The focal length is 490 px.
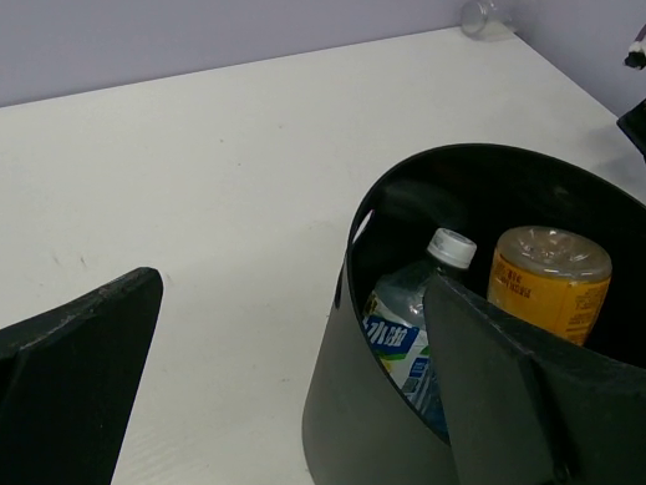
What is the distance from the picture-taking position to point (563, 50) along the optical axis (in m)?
0.864

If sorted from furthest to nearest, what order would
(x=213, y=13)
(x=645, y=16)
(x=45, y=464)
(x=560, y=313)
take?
1. (x=645, y=16)
2. (x=213, y=13)
3. (x=560, y=313)
4. (x=45, y=464)

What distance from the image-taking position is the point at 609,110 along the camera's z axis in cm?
82.4

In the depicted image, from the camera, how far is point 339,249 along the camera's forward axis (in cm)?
53.3

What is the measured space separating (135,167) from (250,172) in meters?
0.133

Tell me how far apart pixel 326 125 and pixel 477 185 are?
0.380 m

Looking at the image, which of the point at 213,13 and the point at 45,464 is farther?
the point at 213,13

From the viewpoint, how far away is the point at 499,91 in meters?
0.769

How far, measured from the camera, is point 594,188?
28.7cm

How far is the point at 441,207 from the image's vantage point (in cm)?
31.6

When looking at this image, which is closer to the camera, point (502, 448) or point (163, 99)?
point (502, 448)

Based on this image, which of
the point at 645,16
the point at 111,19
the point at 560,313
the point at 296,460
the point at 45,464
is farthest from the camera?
the point at 645,16

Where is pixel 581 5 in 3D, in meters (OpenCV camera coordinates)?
(0.432, -0.395, 0.809)

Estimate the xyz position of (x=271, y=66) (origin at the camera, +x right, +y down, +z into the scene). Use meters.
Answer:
(-0.075, -0.259, 0.712)

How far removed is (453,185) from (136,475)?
1.039 ft

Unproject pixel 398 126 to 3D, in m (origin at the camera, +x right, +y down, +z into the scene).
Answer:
(0.105, -0.160, 0.676)

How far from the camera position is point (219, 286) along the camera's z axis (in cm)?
48.2

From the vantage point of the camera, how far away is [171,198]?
0.537 m

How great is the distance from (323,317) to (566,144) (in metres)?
0.477

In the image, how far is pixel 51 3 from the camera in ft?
1.720

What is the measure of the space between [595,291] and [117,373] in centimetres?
25.9

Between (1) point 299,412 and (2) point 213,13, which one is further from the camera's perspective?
(2) point 213,13

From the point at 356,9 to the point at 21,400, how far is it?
2.505ft
